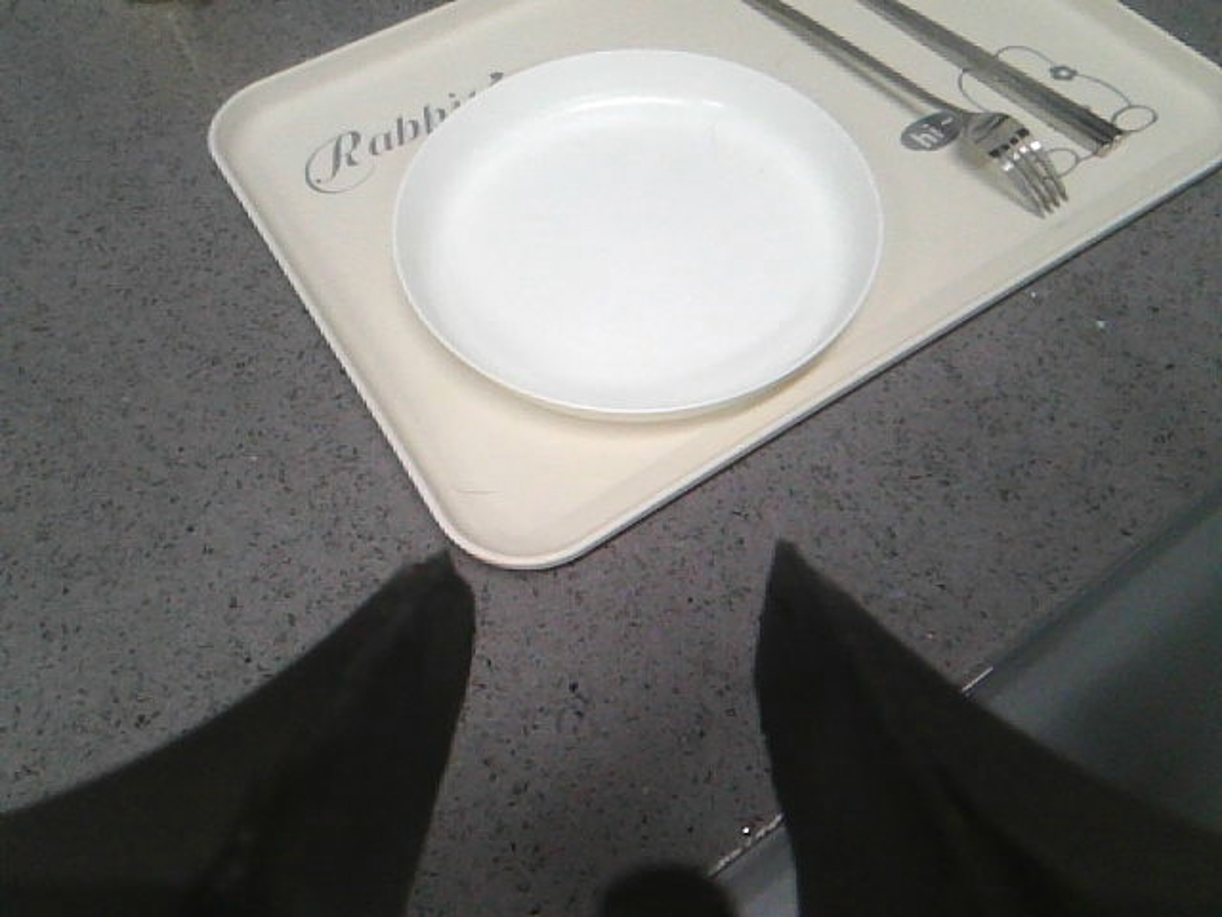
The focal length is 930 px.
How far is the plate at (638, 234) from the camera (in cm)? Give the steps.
True size ≈ 18.2 cm
Opposite edges: (394, 234), (881, 234)
Size in pixels = 881 − 394 = 487 px
Depth = focal length × true size ÷ size in pixels = 930 × 18.2 ÷ 487 = 34.8 cm
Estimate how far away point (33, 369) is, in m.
0.347
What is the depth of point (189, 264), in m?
0.372
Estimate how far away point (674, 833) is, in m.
0.255
